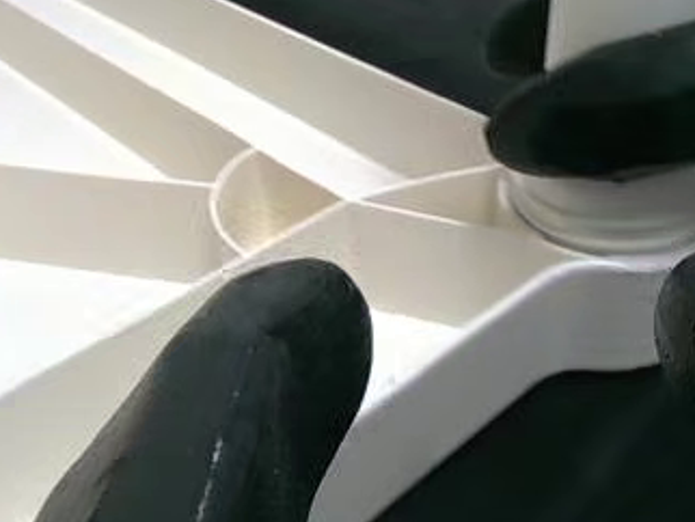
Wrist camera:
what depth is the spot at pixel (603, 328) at ~19.2 centimeters
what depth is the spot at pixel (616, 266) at ~18.3 centimeters
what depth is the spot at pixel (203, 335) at ~7.9 centimeters
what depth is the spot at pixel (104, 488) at ~6.3 centimeters
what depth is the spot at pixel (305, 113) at ~27.6 centimeters
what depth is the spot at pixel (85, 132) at ~29.1 centimeters
